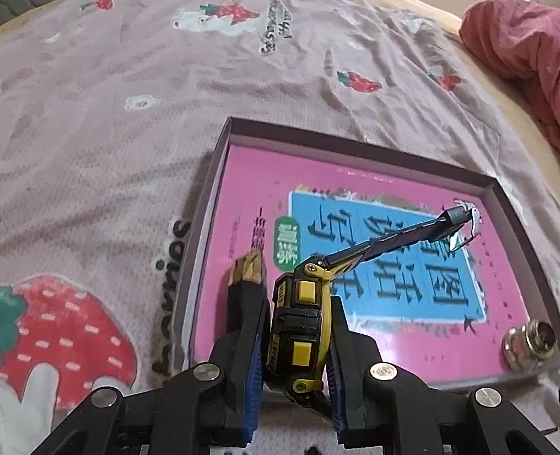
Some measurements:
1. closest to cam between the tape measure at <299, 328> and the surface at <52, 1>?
the tape measure at <299, 328>
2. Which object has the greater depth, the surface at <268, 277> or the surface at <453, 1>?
the surface at <453, 1>
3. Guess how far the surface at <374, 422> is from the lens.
6.6 centimetres
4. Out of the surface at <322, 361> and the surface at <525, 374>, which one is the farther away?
the surface at <525, 374>
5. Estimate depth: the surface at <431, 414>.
6.1 centimetres
